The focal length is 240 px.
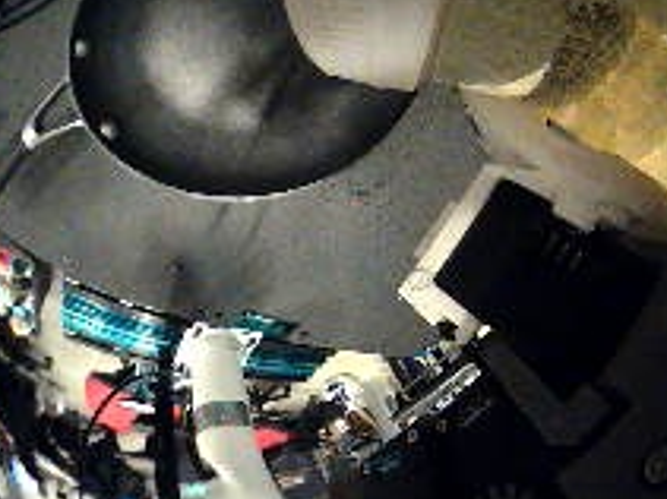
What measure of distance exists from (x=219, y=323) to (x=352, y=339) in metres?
0.211

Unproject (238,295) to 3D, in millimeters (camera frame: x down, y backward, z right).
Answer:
(54, -280, -112)

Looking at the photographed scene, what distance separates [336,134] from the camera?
0.190 metres

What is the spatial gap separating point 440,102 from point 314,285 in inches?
10.33

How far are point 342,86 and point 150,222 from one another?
0.710 ft

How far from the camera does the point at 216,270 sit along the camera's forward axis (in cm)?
25.4

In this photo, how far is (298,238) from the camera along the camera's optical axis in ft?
0.871

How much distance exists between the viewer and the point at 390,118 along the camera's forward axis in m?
0.175

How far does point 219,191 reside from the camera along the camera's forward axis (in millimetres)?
164

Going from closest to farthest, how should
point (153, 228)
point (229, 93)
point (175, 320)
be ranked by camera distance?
point (229, 93) → point (153, 228) → point (175, 320)

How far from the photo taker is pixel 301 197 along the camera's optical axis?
242mm

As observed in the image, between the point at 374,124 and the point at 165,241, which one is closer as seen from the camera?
the point at 374,124

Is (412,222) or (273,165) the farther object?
(412,222)

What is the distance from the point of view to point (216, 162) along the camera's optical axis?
0.181 meters

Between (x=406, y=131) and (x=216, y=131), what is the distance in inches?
7.20

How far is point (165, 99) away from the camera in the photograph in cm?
15.6

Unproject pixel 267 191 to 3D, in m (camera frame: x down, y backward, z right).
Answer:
(-0.042, -0.173, -0.048)

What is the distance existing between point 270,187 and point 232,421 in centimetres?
35.6

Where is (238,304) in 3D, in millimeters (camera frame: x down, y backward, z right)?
(66, -286, -116)

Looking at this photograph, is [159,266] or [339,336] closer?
[159,266]

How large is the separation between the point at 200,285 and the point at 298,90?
8.76 inches

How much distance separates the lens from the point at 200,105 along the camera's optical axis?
169 millimetres

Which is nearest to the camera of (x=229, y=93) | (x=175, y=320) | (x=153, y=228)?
(x=229, y=93)
